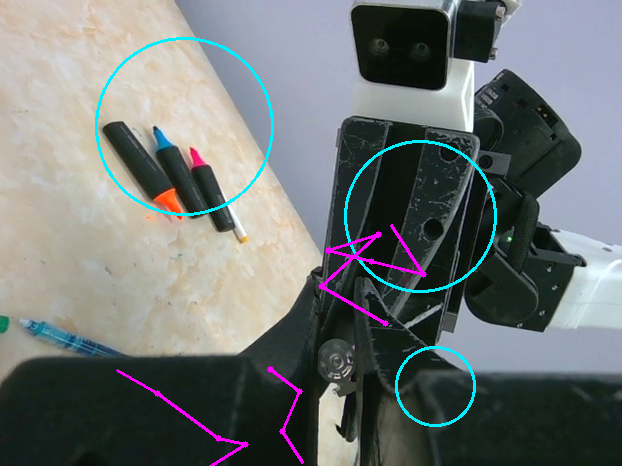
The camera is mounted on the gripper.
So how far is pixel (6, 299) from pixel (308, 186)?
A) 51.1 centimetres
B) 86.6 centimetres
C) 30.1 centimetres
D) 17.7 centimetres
A
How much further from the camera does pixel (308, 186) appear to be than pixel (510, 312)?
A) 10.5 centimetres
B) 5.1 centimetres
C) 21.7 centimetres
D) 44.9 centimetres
D
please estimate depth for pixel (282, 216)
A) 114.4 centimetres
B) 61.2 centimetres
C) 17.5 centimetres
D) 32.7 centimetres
B
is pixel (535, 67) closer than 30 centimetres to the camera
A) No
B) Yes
A
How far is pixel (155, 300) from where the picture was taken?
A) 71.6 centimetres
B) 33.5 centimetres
B
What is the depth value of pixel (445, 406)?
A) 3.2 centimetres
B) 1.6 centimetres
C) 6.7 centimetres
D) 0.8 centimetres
A
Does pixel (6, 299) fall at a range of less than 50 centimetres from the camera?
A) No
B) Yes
B
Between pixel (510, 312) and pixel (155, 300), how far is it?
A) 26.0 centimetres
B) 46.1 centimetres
A
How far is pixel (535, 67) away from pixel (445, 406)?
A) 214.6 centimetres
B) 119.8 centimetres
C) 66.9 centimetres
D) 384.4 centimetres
C
